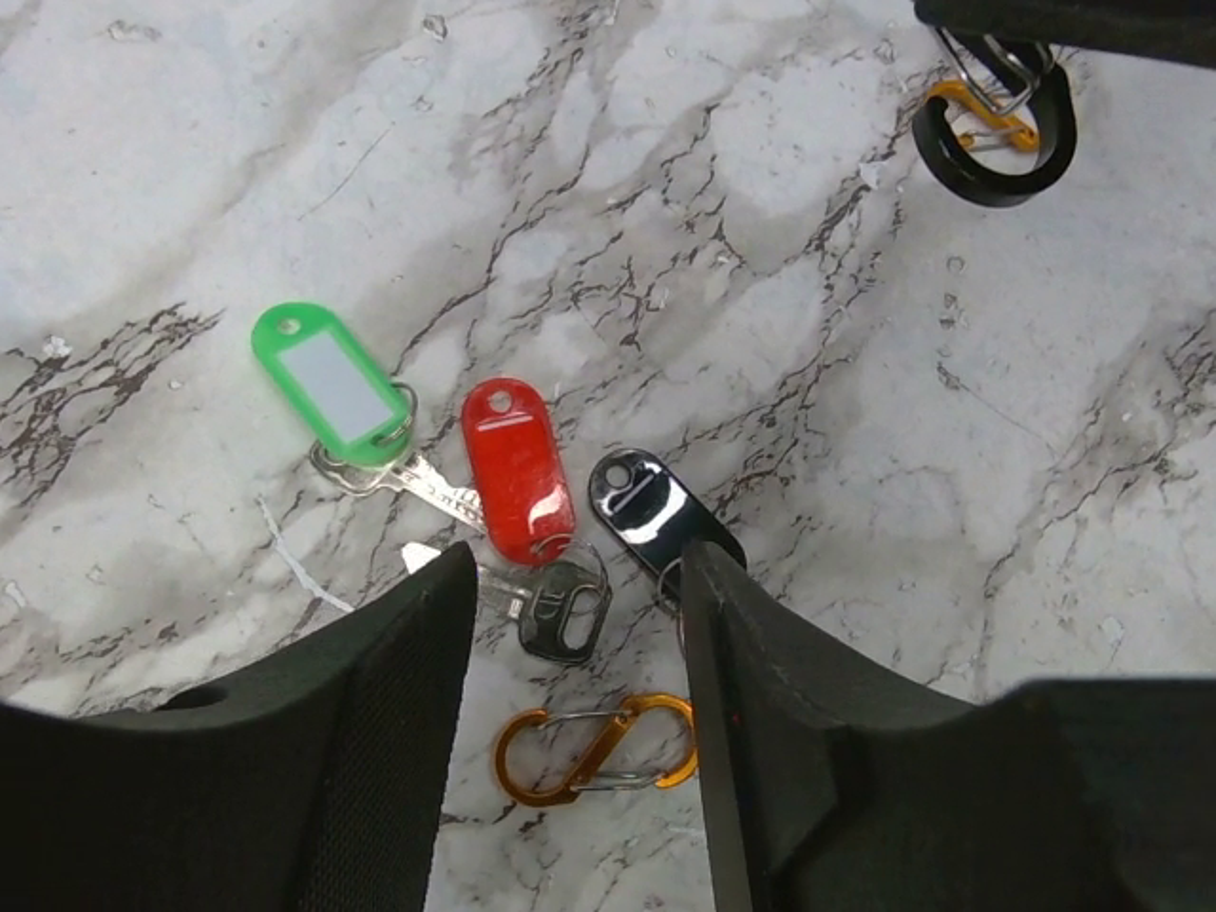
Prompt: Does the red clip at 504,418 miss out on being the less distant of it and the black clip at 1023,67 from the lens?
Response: yes

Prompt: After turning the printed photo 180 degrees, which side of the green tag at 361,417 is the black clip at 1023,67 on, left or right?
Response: left

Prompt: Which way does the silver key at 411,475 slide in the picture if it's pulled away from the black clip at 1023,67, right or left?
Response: left

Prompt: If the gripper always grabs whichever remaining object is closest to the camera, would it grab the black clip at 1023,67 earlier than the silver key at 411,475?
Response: yes

